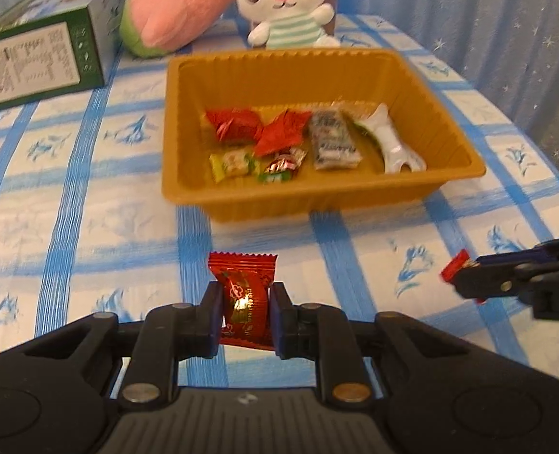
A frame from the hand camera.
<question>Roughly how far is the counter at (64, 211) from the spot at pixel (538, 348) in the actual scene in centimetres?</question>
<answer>Taking depth into account, the counter at (64, 211) and the spot at pixel (538, 348) are 45.2 cm apart.</answer>
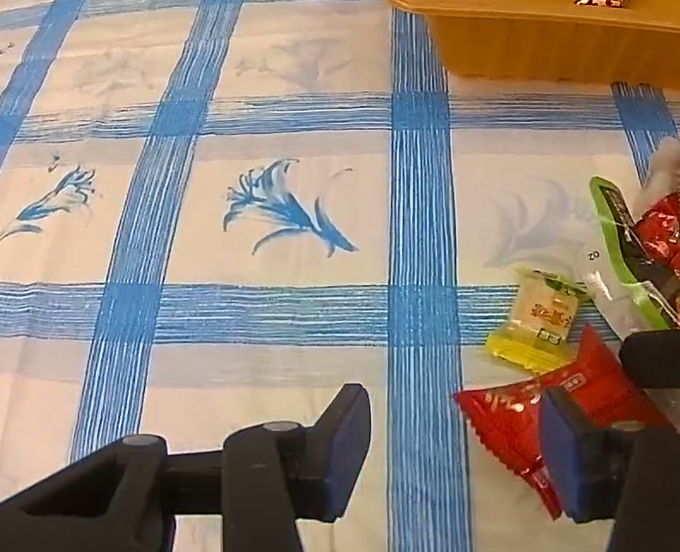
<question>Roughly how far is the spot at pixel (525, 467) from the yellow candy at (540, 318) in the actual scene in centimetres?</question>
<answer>Taking depth into account, the spot at pixel (525, 467) and the yellow candy at (540, 318) are 6.1 cm apart.</answer>
